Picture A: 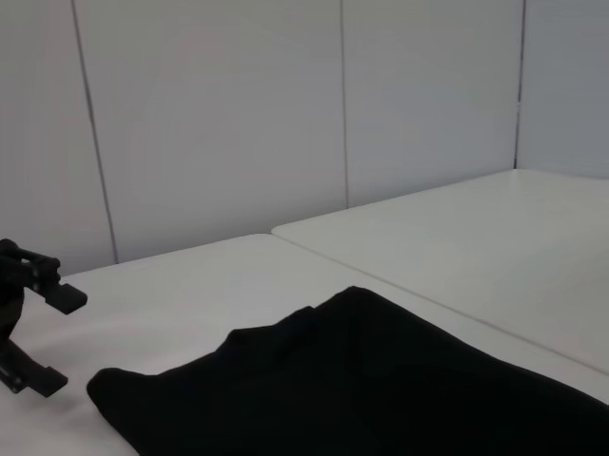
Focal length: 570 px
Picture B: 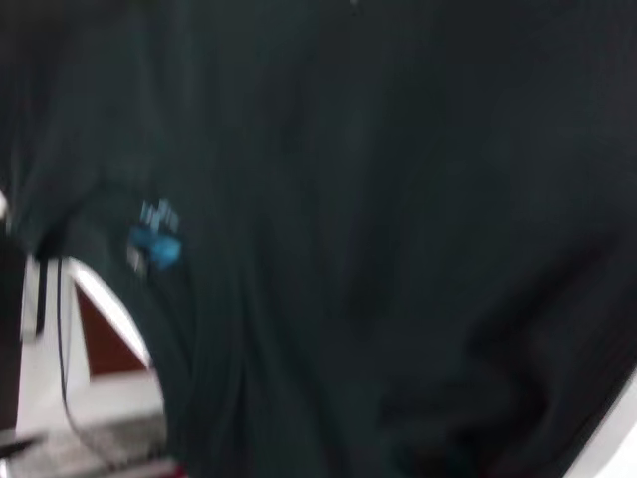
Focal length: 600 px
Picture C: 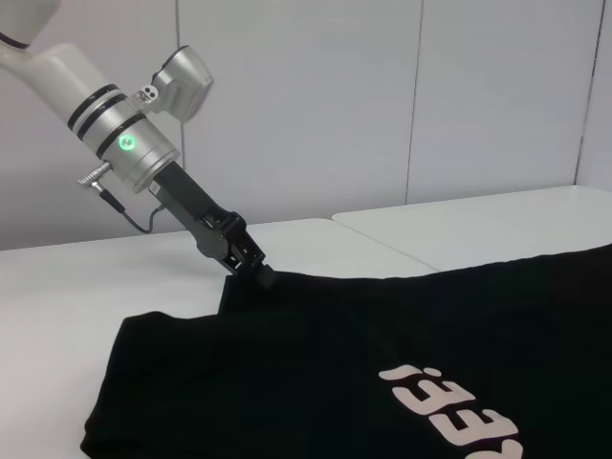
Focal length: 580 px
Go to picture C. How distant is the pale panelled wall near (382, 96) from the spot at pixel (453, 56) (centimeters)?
15.1 centimetres
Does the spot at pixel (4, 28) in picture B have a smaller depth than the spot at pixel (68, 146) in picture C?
yes
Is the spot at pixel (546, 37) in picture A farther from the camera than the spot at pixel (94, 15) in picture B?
yes
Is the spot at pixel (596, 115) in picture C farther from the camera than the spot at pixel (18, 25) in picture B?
yes
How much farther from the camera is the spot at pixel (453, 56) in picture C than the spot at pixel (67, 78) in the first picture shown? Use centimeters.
26.9 centimetres
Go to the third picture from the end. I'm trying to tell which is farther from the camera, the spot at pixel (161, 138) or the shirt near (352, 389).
the spot at pixel (161, 138)
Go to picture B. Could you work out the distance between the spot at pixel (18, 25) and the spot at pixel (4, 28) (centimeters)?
1.9 centimetres
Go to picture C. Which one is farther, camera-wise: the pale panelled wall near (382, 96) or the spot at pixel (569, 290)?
the pale panelled wall near (382, 96)
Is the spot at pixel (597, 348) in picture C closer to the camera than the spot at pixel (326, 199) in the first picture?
yes
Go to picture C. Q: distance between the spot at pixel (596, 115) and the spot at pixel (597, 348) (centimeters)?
80.1 centimetres
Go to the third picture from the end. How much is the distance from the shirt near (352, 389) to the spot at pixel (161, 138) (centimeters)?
51.4 centimetres
